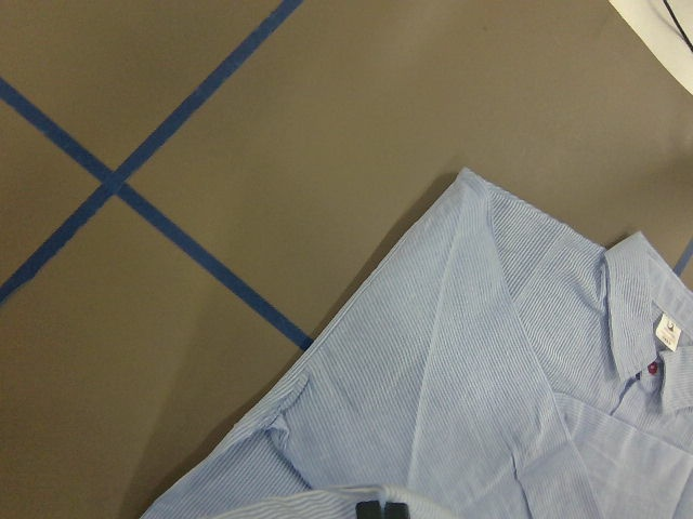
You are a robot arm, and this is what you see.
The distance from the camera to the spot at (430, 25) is 39.7 cm.
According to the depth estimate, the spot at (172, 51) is 33.8 cm from the camera.
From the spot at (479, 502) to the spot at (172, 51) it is 39.1 cm.
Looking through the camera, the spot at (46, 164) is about 31.1 cm away.
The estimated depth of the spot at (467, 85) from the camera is 40.4 cm.
